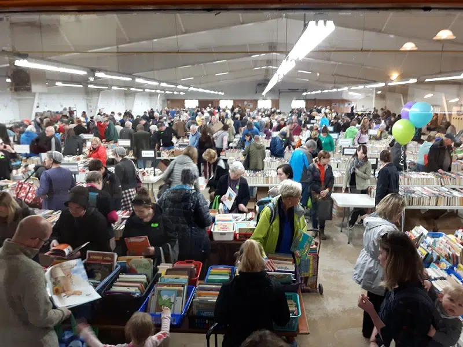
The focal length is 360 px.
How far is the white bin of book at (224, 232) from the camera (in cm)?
445.7
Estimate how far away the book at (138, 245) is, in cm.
368.4
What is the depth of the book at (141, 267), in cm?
328.9
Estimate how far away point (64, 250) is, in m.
3.043
